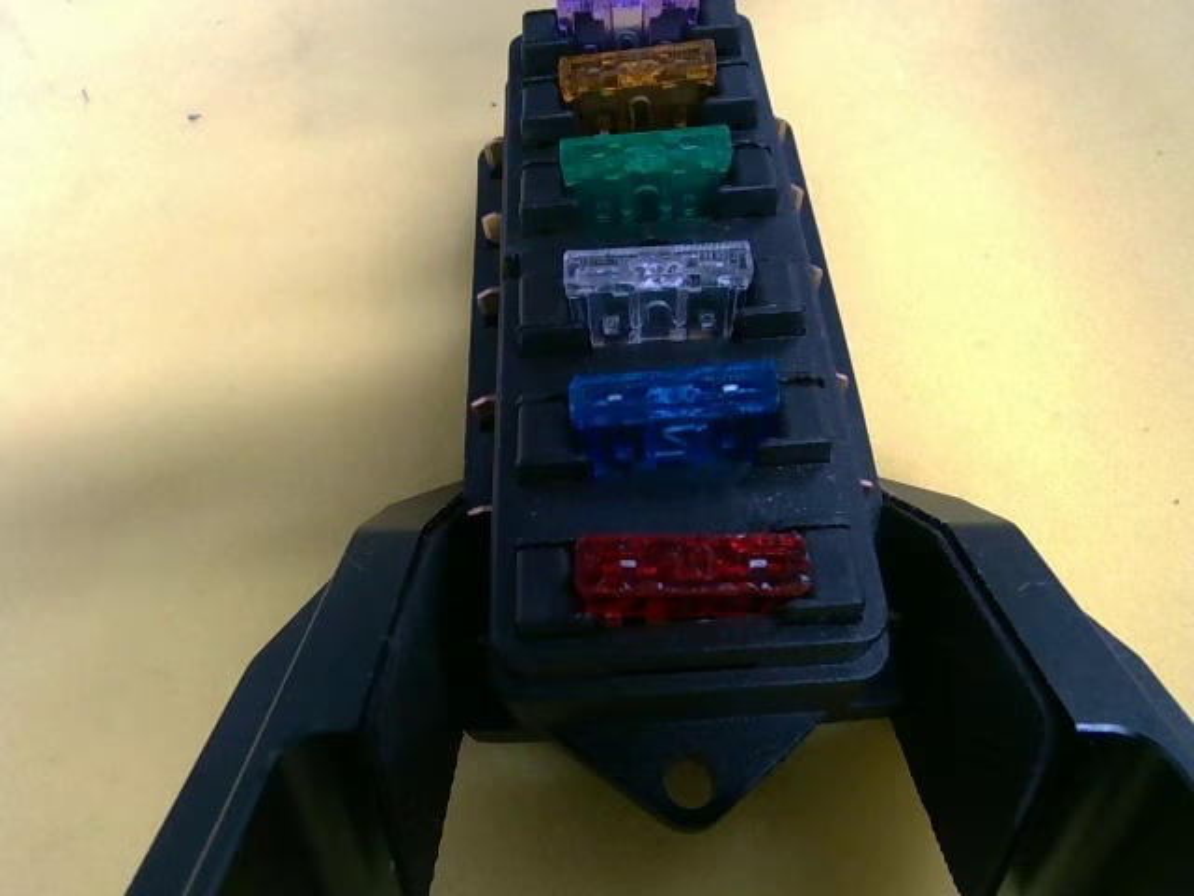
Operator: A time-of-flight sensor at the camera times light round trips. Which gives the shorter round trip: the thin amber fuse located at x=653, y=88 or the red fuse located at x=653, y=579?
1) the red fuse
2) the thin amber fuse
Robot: 1
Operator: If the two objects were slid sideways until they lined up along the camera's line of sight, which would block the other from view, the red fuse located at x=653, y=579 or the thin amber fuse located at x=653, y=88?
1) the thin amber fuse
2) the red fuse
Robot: 2
